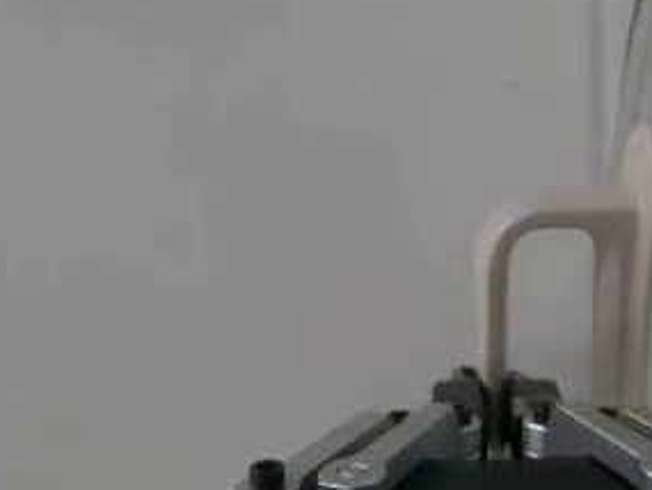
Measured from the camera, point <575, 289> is 61.3 cm away.
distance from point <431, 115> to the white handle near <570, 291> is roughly 18.9 cm
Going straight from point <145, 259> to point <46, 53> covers 17.9 cm.
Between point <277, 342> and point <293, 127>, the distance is 18.3 cm.
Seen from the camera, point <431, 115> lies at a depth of 59.7 cm.
